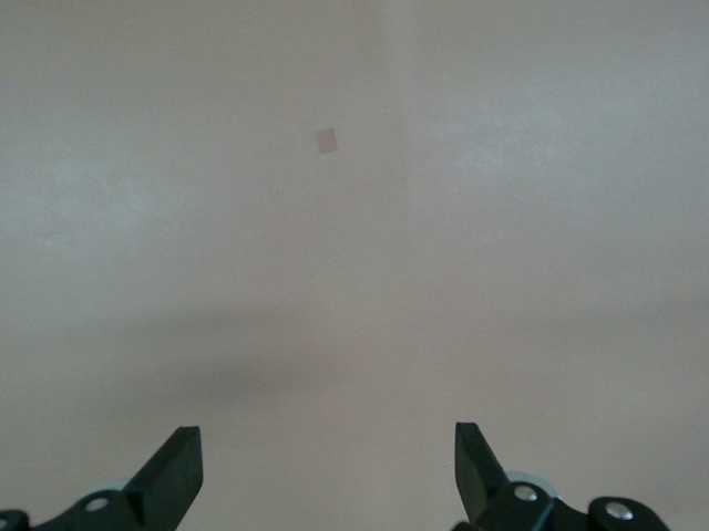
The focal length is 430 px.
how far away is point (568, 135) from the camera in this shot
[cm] 55.2 centimetres
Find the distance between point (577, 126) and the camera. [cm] 55.1 centimetres
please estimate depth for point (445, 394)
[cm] 59.3 centimetres
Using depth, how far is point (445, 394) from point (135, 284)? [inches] 17.6 inches
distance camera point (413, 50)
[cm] 54.0 centimetres
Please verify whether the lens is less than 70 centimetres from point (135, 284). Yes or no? yes
